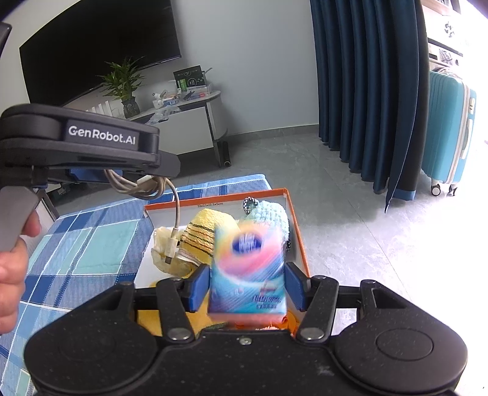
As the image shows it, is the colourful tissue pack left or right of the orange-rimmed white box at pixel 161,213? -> Right.
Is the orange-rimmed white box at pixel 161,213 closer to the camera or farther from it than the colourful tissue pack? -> Farther.
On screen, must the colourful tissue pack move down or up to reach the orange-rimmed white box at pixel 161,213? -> Up.
